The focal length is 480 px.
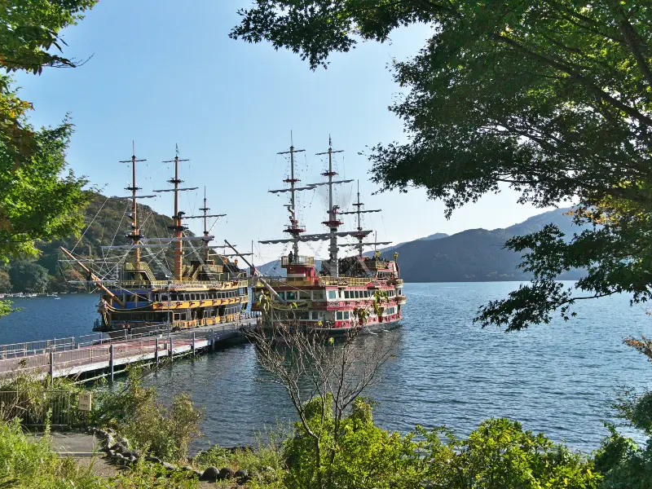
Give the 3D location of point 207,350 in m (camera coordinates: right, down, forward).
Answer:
(-9.77, 8.76, 38.93)

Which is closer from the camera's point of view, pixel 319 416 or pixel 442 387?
pixel 319 416

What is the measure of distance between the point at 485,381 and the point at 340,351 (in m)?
10.4

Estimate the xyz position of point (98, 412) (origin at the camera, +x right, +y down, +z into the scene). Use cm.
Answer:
(-639, 472, 1319)

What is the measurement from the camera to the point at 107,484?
6970 mm

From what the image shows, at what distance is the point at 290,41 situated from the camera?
24.9 ft

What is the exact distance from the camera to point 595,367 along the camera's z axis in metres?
32.9

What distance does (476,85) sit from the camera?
25.4ft

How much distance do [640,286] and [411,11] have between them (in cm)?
567

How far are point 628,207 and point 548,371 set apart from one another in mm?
26145

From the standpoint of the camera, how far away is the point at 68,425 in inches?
485

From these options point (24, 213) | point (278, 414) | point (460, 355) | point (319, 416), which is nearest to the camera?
point (319, 416)

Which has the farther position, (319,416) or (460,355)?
(460,355)

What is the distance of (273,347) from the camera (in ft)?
134

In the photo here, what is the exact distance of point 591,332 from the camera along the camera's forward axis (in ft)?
185

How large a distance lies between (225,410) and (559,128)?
18.8m

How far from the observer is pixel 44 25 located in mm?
8426

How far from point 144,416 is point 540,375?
1014 inches

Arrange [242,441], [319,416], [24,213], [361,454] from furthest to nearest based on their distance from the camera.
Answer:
[242,441], [24,213], [319,416], [361,454]

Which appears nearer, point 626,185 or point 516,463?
point 516,463

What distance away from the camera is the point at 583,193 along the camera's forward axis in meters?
8.73

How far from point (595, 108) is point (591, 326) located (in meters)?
64.2

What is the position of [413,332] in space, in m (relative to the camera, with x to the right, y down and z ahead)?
(10.07, 10.19, 55.07)
